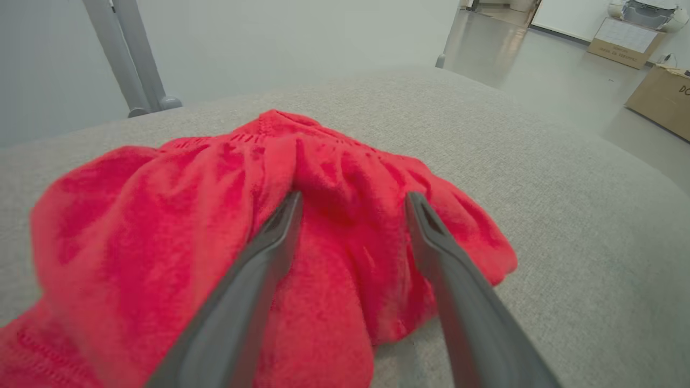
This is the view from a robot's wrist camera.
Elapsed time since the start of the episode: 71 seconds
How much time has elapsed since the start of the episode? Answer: A total of 71 seconds has elapsed since the start of the episode.
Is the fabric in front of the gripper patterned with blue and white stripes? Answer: No, it is not.
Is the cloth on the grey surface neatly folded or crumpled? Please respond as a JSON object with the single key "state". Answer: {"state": "crumpled"}
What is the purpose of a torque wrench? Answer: A torque wrench is used to tighten a fastener to a specified torque.
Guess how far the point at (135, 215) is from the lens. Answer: 0.092m
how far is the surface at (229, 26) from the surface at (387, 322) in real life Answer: 0.628m
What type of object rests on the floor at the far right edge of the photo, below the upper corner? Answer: A cardboard box
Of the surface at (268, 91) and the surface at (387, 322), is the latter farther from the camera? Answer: No
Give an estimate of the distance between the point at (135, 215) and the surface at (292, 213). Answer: 0.057m
